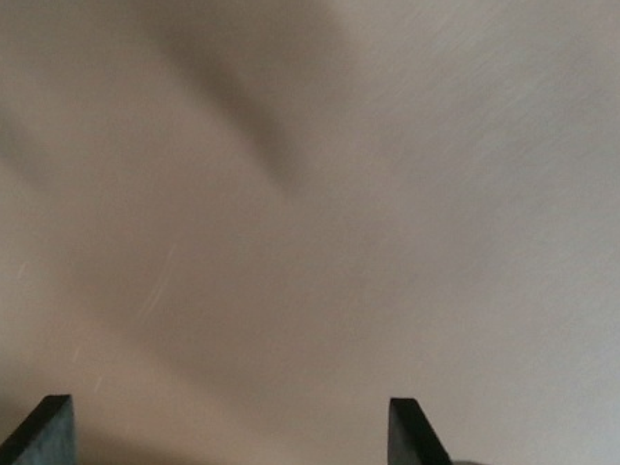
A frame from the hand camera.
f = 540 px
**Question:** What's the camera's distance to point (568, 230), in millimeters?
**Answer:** 224

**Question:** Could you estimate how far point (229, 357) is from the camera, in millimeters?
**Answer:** 263

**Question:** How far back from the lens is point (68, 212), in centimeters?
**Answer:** 20.3

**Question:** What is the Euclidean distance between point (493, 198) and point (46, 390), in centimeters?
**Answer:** 23.9

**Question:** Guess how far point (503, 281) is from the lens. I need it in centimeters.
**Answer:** 24.0

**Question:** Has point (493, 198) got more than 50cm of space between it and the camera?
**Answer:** no

